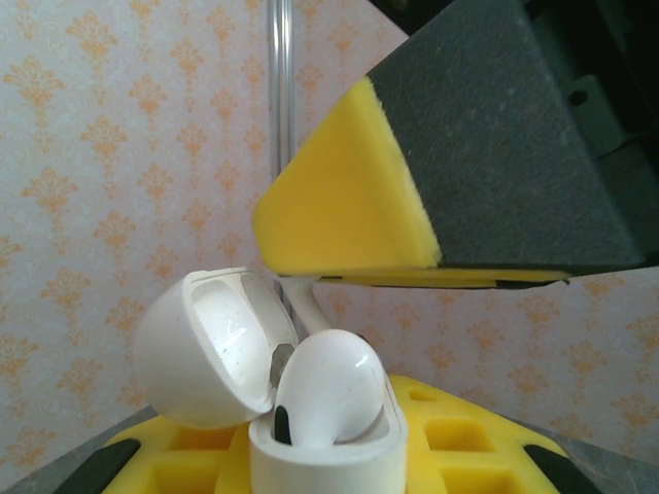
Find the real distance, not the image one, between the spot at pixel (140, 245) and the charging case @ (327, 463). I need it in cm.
~60.7 cm
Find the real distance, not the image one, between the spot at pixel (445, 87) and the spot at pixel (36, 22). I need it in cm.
~55.7 cm
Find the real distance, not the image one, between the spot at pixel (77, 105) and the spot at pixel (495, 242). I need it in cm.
~56.9 cm
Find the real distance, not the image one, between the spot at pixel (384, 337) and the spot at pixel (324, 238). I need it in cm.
~73.4 cm
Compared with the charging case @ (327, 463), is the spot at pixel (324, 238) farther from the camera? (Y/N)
Y
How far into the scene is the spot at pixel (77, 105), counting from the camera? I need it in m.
~0.493 m
